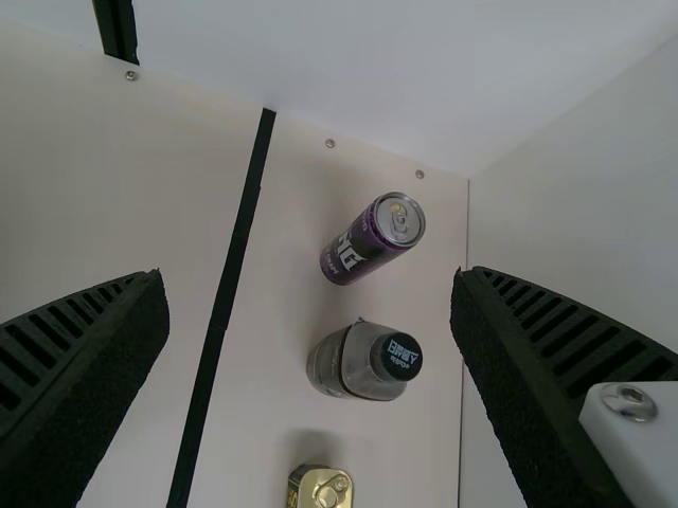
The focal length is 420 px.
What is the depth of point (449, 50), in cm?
43.3
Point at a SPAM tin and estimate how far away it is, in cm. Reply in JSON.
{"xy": [319, 488], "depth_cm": 38.7}
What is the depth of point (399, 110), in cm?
52.4
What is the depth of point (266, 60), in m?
0.475
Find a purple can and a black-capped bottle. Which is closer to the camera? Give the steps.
Purple can: at (371, 238), depth ≈ 38.5 cm
Black-capped bottle: at (366, 361), depth ≈ 34.3 cm
Depths: 34.3 < 38.5
Closer to the camera: black-capped bottle
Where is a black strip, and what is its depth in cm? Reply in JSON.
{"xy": [228, 286], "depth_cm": 46.1}
